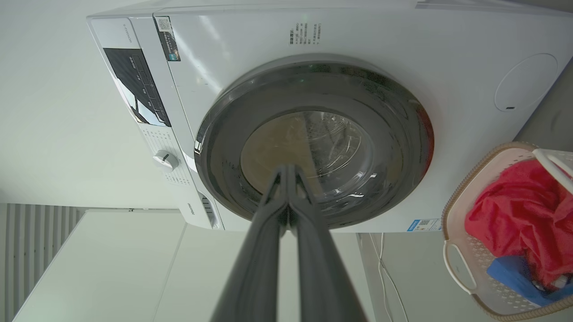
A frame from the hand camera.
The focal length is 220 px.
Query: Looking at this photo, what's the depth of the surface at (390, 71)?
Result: Around 369 mm.
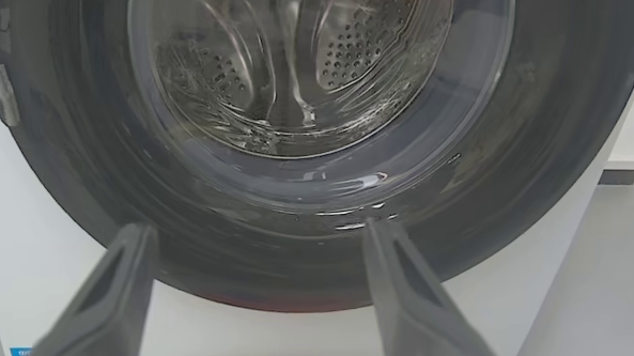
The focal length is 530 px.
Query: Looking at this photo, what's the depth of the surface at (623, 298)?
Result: Around 951 mm.
